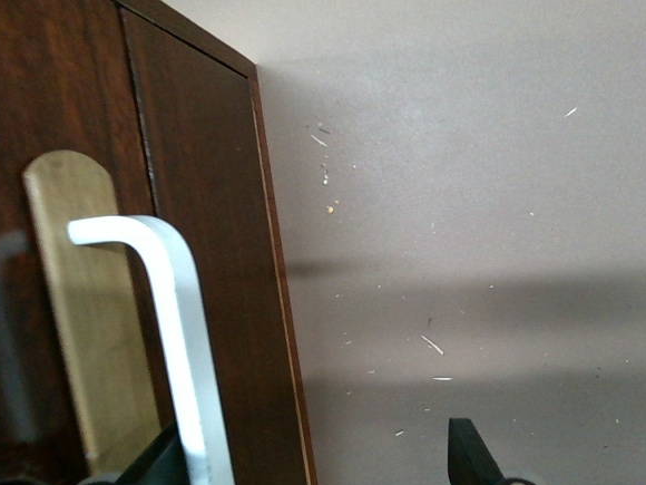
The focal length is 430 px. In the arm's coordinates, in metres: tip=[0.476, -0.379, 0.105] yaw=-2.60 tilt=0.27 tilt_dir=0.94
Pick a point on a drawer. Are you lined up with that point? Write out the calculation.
Drawer: pixel (206, 278)
Where the gripper would land: (378, 336)
Gap right in the image ≈ -0.061 m
Gap up in the image ≈ 0.054 m
Image right, in the arm's axes = (cos(yaw), sin(yaw)) = (cos(-2.60), sin(-2.60)) = (-0.857, -0.516)
Image up, in the arm's axes = (-sin(yaw), cos(yaw)) = (0.516, -0.857)
Move = gap right × image right + gap up × image up = -0.061 × (-0.857, -0.516) + 0.054 × (0.516, -0.857) = (0.080, -0.015) m
Target = tip + move = (0.476, -0.379) + (0.080, -0.015) = (0.556, -0.394) m
Distance to move = √(0.080² + (-0.015)²) = 0.081 m
Lined up (within 0.02 m)? 0.081 ≥ 0.02, so no
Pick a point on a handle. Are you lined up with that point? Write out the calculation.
Handle: pixel (174, 335)
Where the gripper would land: (378, 336)
Gap right in the image ≈ -0.028 m
Gap up in the image ≈ 0.053 m
Image right, in the arm's axes = (cos(yaw), sin(yaw)) = (cos(-2.60), sin(-2.60)) = (-0.857, -0.516)
Image up, in the arm's axes = (-sin(yaw), cos(yaw)) = (0.516, -0.857)
Move = gap right × image right + gap up × image up = -0.028 × (-0.857, -0.516) + 0.053 × (0.516, -0.857) = (0.051, -0.031) m
Target = tip + move = (0.476, -0.379) + (0.051, -0.031) = (0.527, -0.410) m
Distance to move = √(0.051² + (-0.031)²) = 0.060 m
Lined up (within 0.02 m)? 0.060 ≥ 0.02, so no
